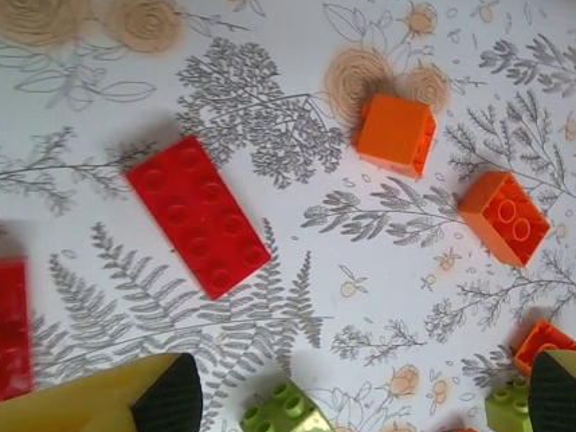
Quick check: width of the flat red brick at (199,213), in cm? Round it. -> 3
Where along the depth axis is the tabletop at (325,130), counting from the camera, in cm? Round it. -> 26
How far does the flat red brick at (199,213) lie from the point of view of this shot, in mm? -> 213
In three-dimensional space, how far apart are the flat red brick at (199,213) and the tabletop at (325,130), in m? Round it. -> 0.08
